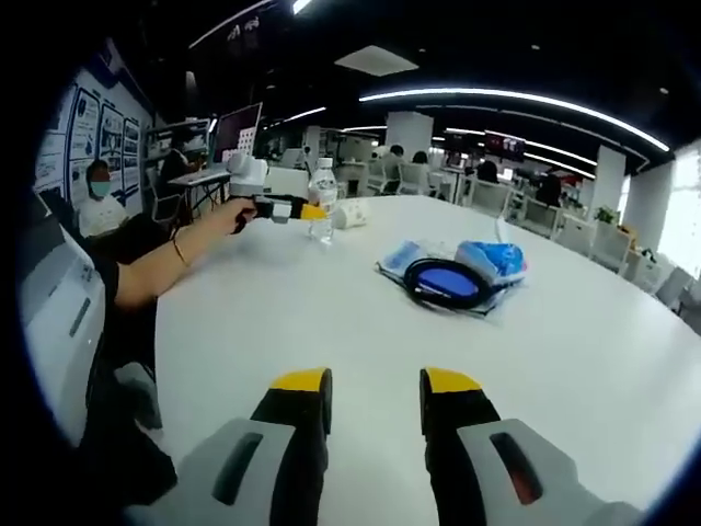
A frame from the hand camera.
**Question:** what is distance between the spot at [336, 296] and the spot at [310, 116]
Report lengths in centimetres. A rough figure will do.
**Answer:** 582 centimetres

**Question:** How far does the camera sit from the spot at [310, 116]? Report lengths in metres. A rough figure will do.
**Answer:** 4.60 metres

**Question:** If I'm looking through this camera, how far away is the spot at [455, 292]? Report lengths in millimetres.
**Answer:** 340 millimetres

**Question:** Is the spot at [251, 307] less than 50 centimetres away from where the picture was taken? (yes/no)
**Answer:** Yes

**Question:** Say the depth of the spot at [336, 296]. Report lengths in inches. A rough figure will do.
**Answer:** 13 inches

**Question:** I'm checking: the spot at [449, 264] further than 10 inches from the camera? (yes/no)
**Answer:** Yes

